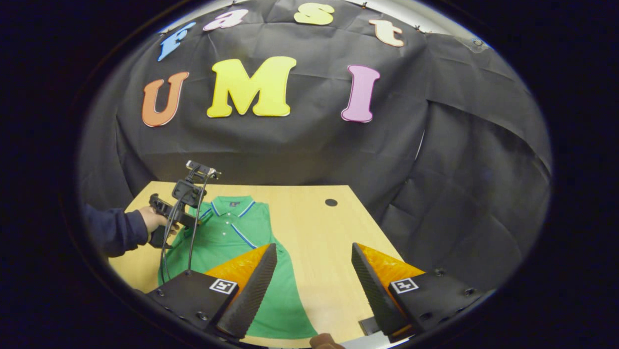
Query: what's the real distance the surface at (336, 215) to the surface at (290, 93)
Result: 578 millimetres
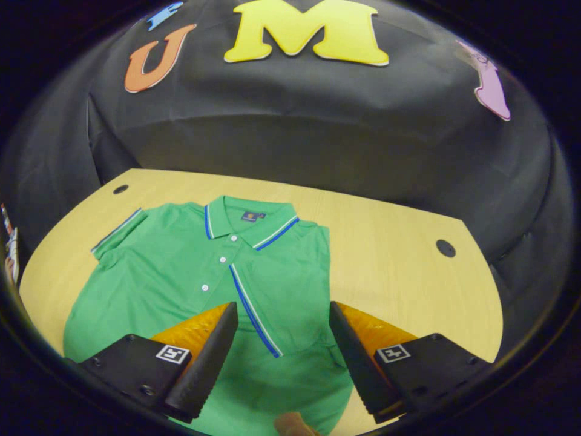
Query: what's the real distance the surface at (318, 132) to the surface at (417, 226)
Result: 318 millimetres
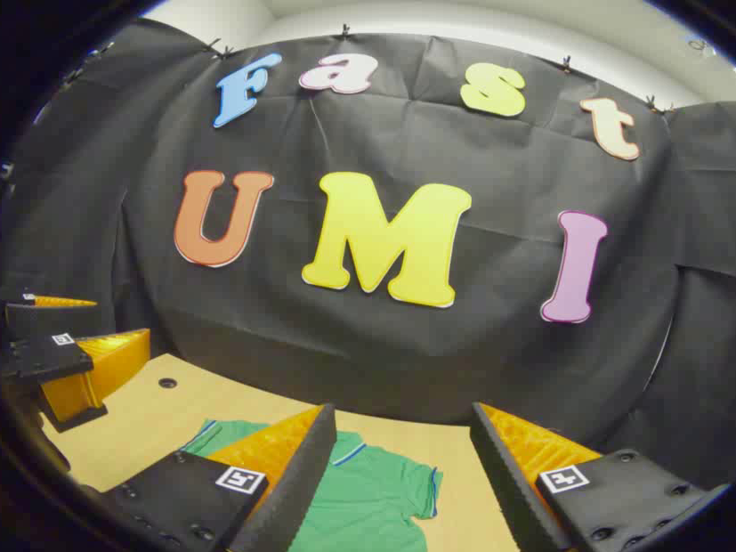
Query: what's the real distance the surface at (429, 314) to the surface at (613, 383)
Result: 623 millimetres
